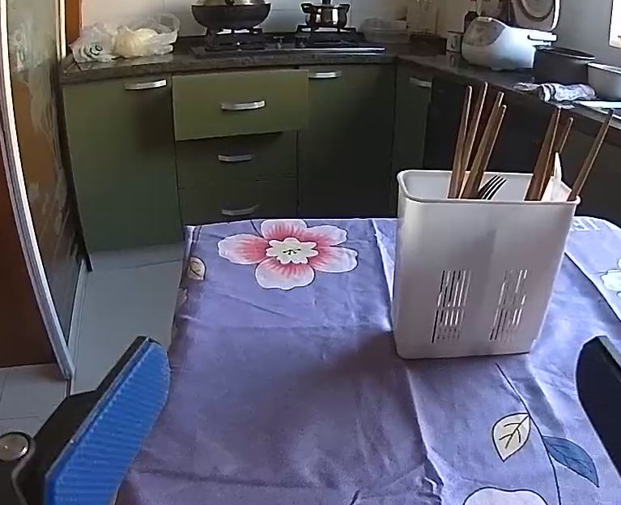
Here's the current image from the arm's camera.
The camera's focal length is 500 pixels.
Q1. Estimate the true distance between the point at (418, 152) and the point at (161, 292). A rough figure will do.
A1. About 1075 mm

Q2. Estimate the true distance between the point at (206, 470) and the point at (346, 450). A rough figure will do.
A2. About 101 mm

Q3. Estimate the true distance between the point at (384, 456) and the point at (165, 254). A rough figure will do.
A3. About 1738 mm

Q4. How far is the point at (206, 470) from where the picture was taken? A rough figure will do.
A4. About 325 mm

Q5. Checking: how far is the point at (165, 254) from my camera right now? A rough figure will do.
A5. About 1948 mm

